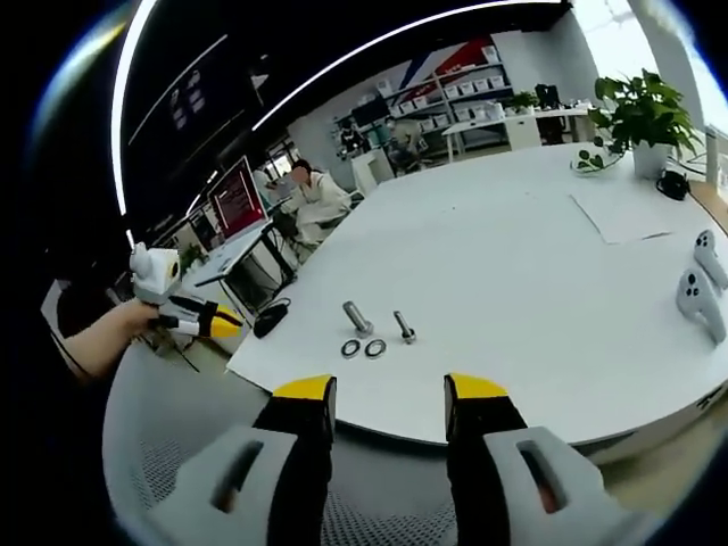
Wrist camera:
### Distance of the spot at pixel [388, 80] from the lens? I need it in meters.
4.041

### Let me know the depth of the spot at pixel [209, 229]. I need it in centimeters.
409.4

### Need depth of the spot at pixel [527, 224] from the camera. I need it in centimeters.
44.8

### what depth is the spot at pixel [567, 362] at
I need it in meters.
0.206

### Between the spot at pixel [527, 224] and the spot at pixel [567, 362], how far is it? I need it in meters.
0.334

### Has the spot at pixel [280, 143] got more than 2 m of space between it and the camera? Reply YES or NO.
YES

